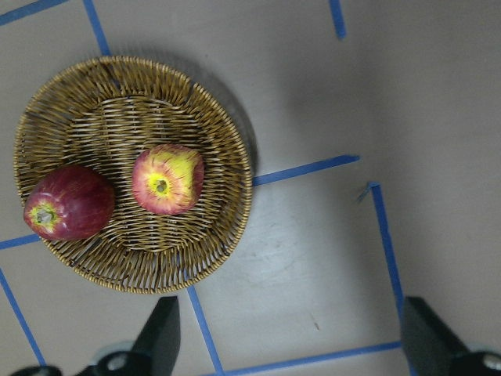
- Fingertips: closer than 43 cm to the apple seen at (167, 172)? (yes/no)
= yes
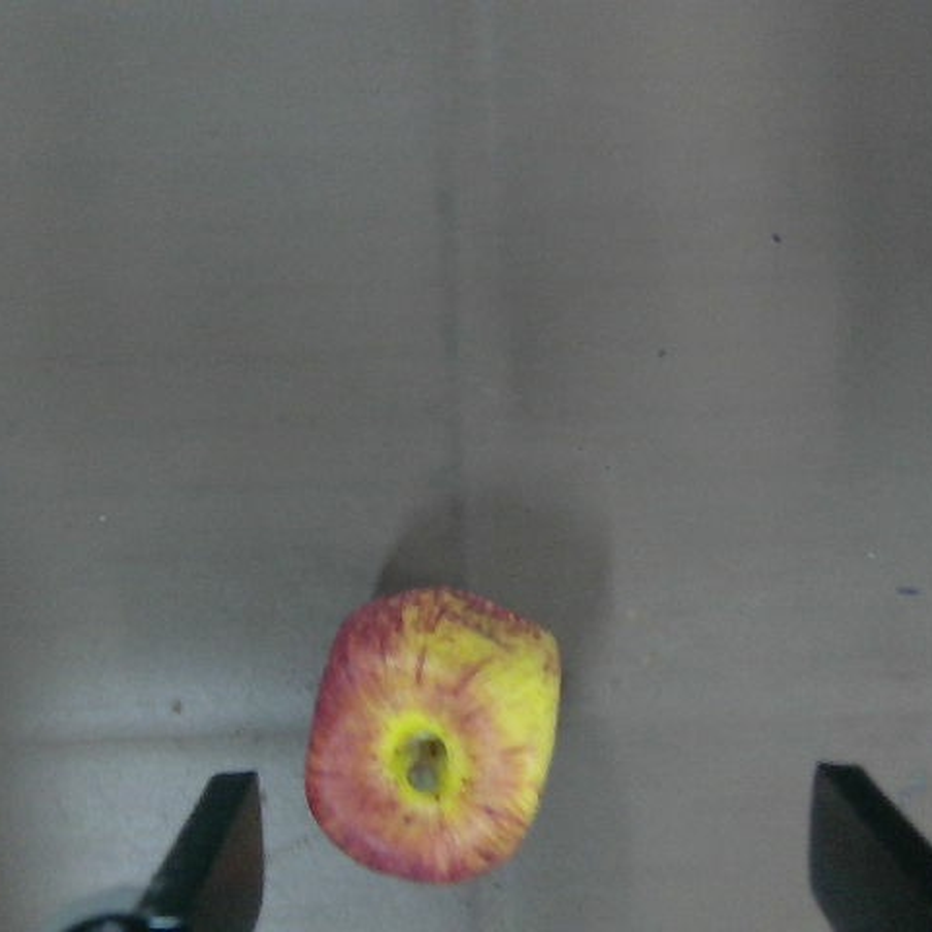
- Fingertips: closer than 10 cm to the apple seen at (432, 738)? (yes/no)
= yes
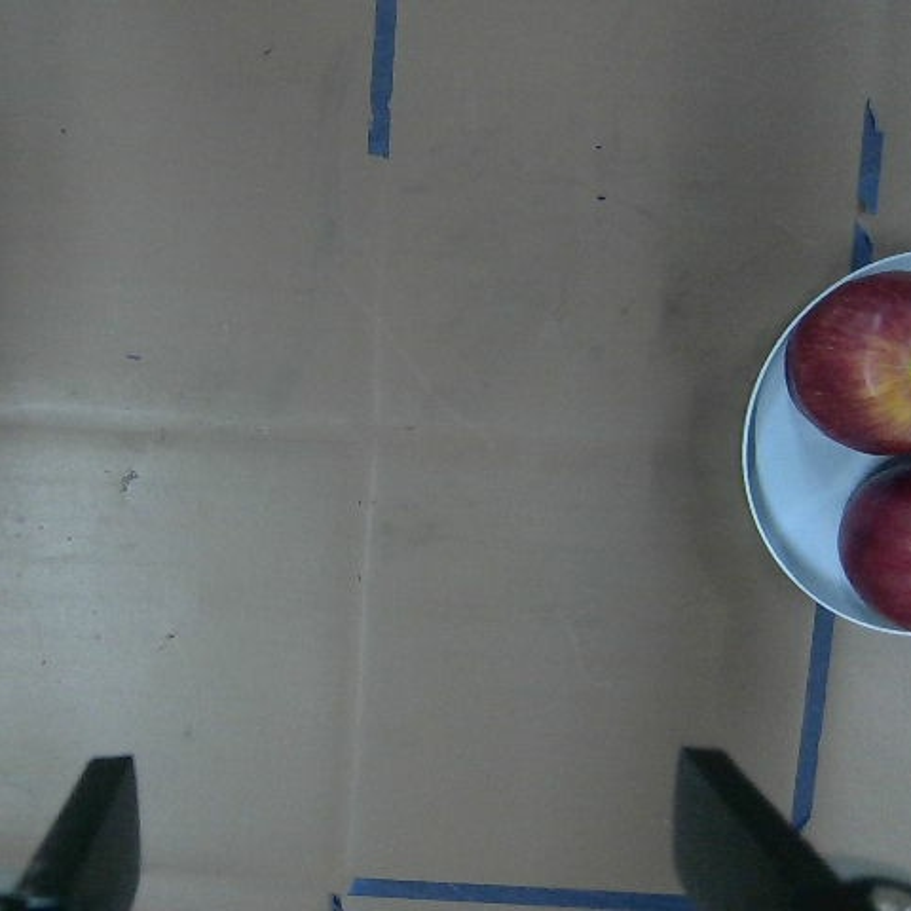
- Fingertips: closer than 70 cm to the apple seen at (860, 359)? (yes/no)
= yes
